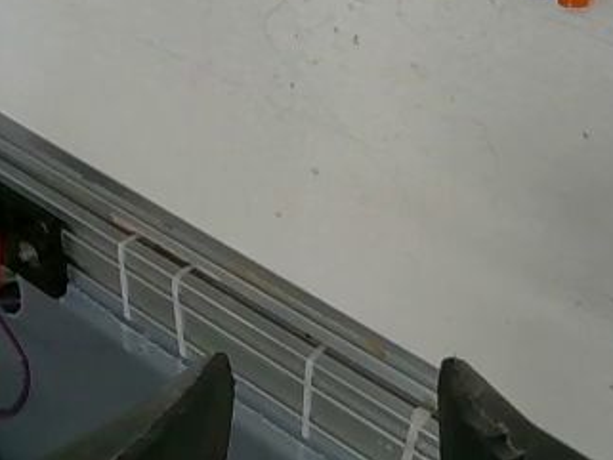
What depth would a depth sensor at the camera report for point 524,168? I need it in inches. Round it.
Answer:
11 inches.
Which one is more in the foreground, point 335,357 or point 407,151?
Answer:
Point 407,151.
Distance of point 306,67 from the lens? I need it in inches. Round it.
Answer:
12 inches.
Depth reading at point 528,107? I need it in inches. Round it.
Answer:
10 inches.
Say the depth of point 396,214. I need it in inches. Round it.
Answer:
12 inches.
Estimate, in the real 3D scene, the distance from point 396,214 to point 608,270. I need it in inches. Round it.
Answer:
4 inches.
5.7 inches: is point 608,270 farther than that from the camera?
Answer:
Yep.
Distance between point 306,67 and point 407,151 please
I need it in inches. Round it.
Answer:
2 inches.
